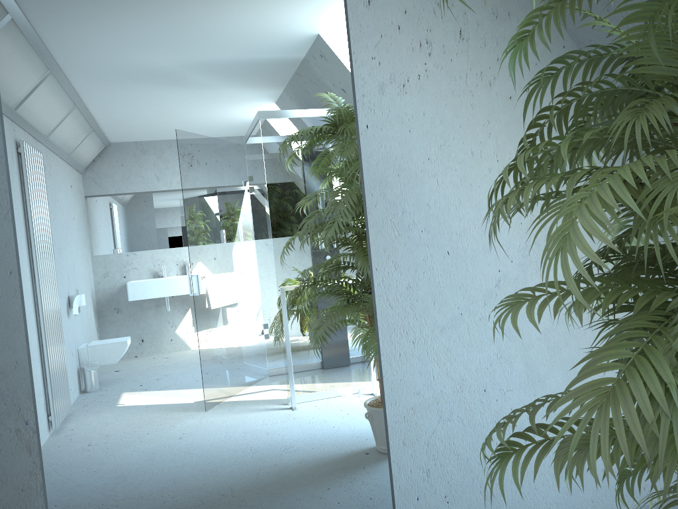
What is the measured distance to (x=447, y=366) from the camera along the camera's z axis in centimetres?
210

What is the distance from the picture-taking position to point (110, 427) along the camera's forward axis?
182cm

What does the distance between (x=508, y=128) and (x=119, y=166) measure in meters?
1.36

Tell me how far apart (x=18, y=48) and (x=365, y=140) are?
110 centimetres

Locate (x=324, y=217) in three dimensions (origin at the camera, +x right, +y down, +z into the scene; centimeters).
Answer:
(-5, -12, 200)

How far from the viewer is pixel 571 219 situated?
34.3 inches

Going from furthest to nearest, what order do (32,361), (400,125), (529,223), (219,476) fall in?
(529,223)
(400,125)
(219,476)
(32,361)

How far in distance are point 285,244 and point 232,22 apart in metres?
0.74

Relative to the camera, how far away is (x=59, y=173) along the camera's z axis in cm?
178

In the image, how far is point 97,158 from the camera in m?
1.81

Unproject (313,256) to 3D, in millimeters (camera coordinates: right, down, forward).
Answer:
(-86, 6, 1986)

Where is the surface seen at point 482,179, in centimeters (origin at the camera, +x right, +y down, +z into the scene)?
(52, -27, 213)

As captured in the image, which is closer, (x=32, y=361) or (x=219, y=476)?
(x=32, y=361)

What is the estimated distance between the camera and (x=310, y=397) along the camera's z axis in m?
1.99

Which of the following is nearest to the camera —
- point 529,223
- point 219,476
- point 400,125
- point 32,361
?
point 32,361

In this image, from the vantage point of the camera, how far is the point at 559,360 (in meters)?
2.22

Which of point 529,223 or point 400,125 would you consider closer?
point 400,125

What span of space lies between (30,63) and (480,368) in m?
1.78

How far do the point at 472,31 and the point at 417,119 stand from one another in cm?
39

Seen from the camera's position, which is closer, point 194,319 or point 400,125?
point 194,319

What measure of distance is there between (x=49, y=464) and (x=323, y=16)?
5.49 ft

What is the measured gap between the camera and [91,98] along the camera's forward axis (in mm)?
1805

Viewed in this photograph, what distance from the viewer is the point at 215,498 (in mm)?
1906
